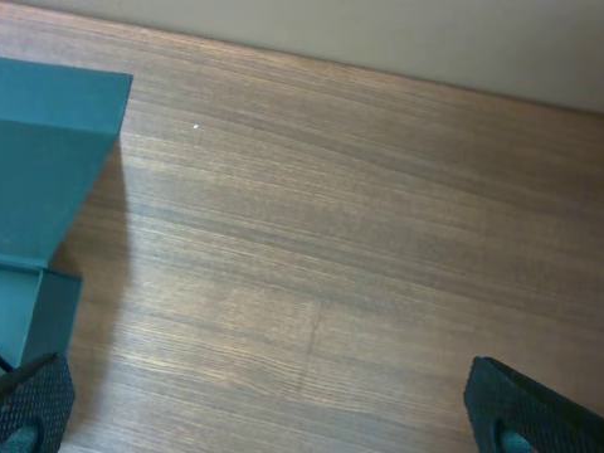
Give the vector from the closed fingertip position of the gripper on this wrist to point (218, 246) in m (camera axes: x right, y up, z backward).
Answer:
(-0.082, 0.014, -0.338)

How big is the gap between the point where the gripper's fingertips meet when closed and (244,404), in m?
0.340

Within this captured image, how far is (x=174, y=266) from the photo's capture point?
0.422 meters

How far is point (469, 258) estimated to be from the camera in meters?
0.463

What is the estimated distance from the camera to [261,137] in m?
0.467

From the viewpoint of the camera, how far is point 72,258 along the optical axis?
411mm

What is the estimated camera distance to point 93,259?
0.414m

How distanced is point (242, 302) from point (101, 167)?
0.668 ft

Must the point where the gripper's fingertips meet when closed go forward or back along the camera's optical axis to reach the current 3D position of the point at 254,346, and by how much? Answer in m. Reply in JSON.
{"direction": "forward", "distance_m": 0.319}

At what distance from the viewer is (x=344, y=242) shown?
0.450 metres

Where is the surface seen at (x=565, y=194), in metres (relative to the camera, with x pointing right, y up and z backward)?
(0.304, 0.037, -0.495)

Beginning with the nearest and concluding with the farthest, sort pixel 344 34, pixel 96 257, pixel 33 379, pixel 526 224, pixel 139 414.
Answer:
pixel 33 379, pixel 139 414, pixel 96 257, pixel 344 34, pixel 526 224

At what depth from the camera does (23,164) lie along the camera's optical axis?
39.7cm

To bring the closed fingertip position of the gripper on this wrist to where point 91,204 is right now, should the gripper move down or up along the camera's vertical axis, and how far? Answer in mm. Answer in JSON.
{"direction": "up", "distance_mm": 59}

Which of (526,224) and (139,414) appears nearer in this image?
(139,414)

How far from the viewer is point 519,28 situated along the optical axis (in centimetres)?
40.7

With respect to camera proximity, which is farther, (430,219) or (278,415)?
(430,219)

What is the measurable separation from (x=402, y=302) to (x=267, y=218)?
169 mm

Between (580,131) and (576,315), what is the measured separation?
8.71 inches

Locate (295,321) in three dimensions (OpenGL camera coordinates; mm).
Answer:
(-8, -98, -425)

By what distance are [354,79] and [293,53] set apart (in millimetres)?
80

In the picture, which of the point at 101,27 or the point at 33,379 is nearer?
the point at 33,379

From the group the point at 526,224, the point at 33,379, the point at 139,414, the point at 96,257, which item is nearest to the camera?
the point at 33,379

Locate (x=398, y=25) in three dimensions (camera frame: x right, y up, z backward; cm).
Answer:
(9.8, 20.7, -42.6)

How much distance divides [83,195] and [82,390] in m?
0.192

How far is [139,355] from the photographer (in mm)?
398

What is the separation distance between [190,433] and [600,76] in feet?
1.853
